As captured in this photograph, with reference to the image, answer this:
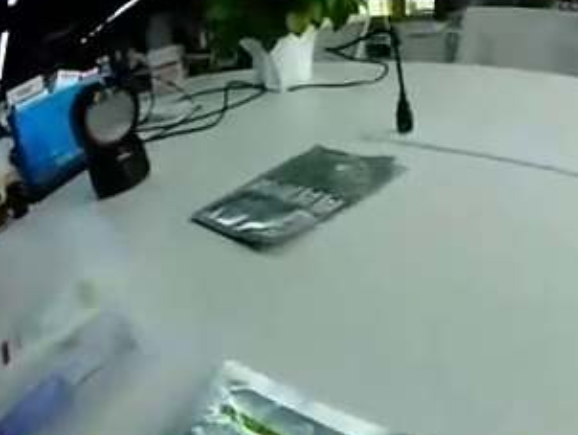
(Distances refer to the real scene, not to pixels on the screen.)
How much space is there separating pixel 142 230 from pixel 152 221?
0.02 meters

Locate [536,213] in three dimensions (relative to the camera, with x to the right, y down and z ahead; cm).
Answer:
(16.5, -0.5, 23.8)

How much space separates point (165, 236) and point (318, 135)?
23.3 centimetres

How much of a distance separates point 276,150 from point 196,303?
0.26 m

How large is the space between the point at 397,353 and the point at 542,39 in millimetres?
973

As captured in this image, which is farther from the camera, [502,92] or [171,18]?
[171,18]

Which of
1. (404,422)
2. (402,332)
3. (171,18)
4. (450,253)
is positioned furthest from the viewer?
(171,18)

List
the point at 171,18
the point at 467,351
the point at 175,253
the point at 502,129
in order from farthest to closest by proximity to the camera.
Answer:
the point at 171,18, the point at 502,129, the point at 175,253, the point at 467,351

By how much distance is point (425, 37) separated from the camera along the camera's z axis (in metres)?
3.62

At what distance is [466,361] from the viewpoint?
0.502 feet

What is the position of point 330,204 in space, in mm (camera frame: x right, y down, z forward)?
(31, -10, 305)

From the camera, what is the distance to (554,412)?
0.12 m

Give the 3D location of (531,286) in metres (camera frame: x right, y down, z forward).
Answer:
(0.123, 0.035, 0.180)

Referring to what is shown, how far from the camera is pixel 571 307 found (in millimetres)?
159

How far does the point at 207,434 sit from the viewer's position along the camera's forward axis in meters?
0.15

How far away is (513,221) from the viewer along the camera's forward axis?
236mm

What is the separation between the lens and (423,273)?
0.21 metres

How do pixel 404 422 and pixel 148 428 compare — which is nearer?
pixel 404 422

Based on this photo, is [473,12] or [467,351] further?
[473,12]

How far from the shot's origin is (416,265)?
219 millimetres

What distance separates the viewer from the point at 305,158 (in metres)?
0.41

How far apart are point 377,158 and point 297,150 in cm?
10.7

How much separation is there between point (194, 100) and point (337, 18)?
0.41 meters
